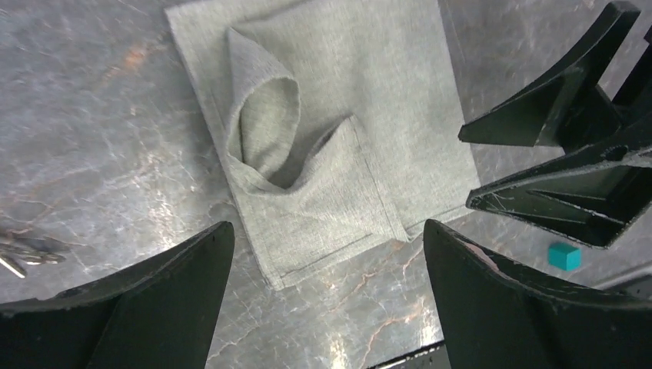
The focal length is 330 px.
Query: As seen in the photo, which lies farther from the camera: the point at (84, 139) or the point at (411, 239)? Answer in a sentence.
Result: Of the two, the point at (84, 139) and the point at (411, 239), the farther is the point at (411, 239).
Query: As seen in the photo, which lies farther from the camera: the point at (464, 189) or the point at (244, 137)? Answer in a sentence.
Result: Of the two, the point at (464, 189) and the point at (244, 137), the farther is the point at (464, 189).
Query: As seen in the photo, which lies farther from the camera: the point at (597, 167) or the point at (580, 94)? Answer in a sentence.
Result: Of the two, the point at (597, 167) and the point at (580, 94), the farther is the point at (580, 94).
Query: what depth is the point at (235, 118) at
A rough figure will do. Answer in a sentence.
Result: Along the camera's viewing axis, the point at (235, 118) is 0.25 m out.
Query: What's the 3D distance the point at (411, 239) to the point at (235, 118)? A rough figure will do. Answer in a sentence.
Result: Between the point at (411, 239) and the point at (235, 118), the distance is 0.21 m.
